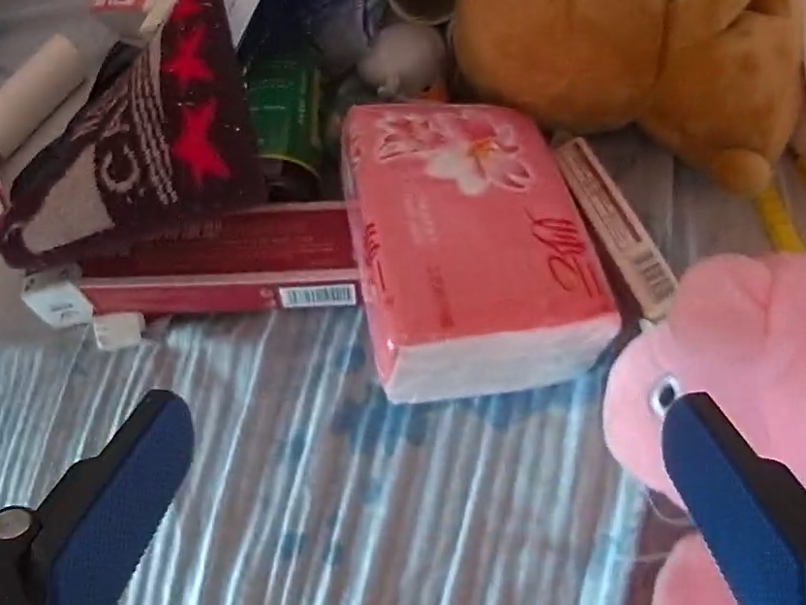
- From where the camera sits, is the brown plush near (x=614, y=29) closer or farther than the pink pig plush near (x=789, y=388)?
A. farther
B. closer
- A
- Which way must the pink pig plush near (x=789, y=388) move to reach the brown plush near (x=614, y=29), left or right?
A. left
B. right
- A
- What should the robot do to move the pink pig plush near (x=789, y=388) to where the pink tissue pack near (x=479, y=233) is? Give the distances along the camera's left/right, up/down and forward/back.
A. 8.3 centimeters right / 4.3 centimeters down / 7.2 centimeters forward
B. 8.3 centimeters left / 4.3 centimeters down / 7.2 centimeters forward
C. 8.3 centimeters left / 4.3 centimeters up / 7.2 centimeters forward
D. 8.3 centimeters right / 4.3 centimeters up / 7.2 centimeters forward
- C
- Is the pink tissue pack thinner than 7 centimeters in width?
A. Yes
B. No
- B
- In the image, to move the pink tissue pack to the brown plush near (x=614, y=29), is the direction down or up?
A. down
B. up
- B
